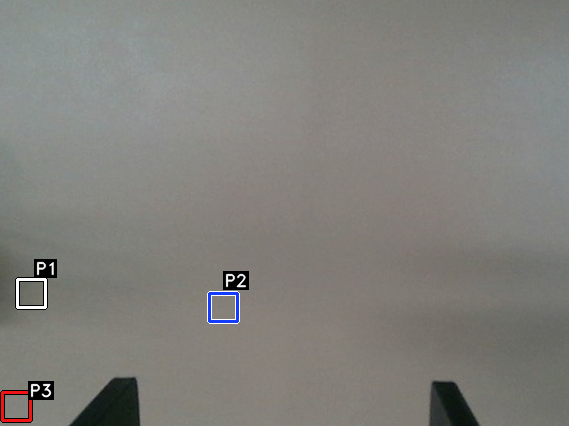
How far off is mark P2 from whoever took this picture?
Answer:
57.8 centimetres.
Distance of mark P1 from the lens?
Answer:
59.9 centimetres.
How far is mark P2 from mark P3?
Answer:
28.9 centimetres.
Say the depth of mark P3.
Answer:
62.4 centimetres.
